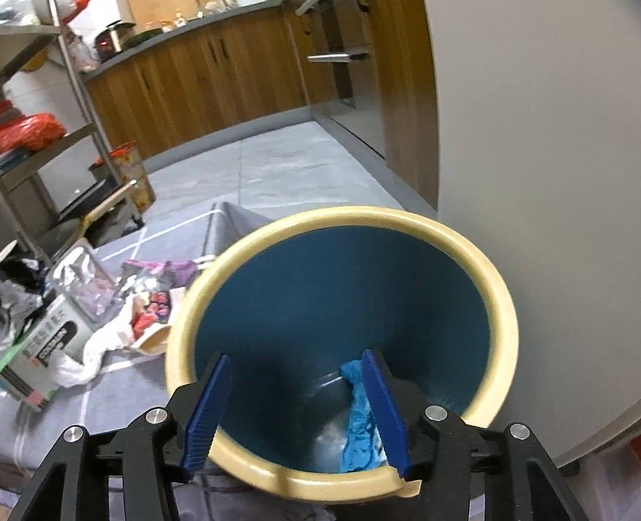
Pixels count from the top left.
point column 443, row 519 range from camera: 0.04 metres
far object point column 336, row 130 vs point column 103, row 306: Point column 336, row 130
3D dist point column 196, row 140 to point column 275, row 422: 1.67 metres
